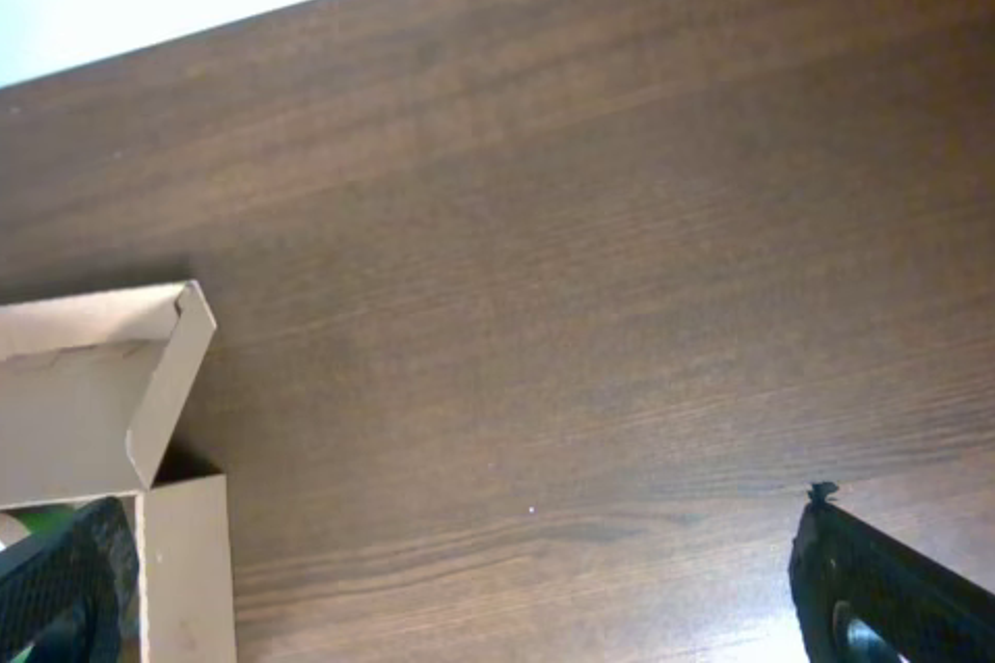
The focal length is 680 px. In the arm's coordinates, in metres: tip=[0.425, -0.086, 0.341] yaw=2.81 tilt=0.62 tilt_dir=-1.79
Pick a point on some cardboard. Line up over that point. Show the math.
Cardboard: at (11, 412)
Where the gripper would land: (511, 440)
Error right in the image ≈ -0.317 m
Error up in the image ≈ 0.017 m
Image right, in the arm's axes = (cos(yaw), sin(yaw)) = (cos(2.81), sin(2.81)) = (-0.946, 0.326)
Image up, in the arm's axes = (-sin(yaw), cos(yaw)) = (-0.326, -0.946)
Move = error right × image right + error up × image up = -0.317 × (-0.946, 0.326) + 0.017 × (-0.326, -0.946) = (0.294, -0.119) m
Goal = tip + move = (0.425, -0.086) + (0.294, -0.119) = (0.719, -0.205) m
Distance to move = √(0.294² + (-0.119)²) = 0.317 m
Lined up before moving (within 0.02 m)? 0.317 ≥ 0.02, so no
